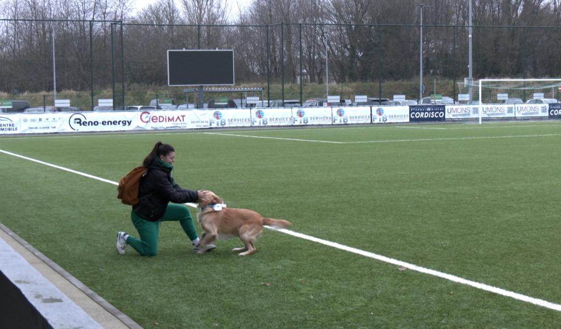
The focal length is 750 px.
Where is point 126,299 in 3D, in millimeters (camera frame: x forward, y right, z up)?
(6266, -1290, -1125)

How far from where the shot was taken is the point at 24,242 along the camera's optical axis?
28.8 ft

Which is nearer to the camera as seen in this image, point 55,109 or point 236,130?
point 236,130

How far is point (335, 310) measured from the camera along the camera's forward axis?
5.86m

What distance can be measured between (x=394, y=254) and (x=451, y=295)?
1.66m

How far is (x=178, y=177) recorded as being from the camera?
52.4 feet

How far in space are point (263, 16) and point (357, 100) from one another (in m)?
24.5

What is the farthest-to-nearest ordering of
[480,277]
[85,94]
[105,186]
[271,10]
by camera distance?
[271,10] → [85,94] → [105,186] → [480,277]

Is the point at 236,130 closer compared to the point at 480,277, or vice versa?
the point at 480,277

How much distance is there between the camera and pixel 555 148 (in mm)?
22969

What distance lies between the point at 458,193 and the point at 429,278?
6.14 metres

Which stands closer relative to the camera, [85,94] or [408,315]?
[408,315]

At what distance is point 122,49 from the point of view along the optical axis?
4562 centimetres

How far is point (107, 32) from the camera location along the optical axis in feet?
217

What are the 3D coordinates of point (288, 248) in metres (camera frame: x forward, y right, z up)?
(8.37, 0.09, -0.93)

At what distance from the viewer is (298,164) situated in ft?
61.3

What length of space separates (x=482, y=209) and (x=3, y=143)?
23.2 metres

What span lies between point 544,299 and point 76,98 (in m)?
54.4

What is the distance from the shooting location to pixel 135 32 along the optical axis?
6159 centimetres

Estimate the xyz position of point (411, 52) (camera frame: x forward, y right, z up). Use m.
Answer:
(63.03, 10.99, 9.38)

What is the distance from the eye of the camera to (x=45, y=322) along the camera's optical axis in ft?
11.1

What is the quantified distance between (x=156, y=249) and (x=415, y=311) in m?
3.25

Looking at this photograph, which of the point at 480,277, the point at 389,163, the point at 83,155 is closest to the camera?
the point at 480,277
